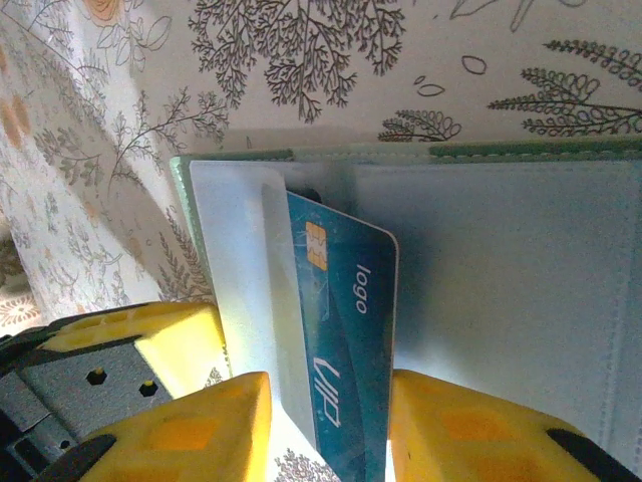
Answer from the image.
Relative to the claw's center line in the wrist camera, how far up or down is the card at (345, 301)? I need it in centimetres. Answer in JSON. Count up as positive.

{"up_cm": 1.5}

Is the holder at (522, 151) on the gripper's right or left side? Answer in JSON.

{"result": "right"}

How far must you still advance to be level with the card at (345, 301)? I need it in centimetres. Answer in JSON.

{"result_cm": 1.4}

Along the gripper's forward direction, how far do the fingertips have left to the holder at (522, 151)? I need it in centimetres. Answer in JSON.

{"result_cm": 0.8}

teleop check: sideways distance from claw to the card at (345, 301)? I need it in centimetres. Answer in JSON. Use signs: + is left.

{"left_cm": -0.4}

Find the gripper-frame vertical offset from the pointing axis to the holder at (522, 151). I need it in centimetres. Answer in JSON. Count up as positive.

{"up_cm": 5.5}

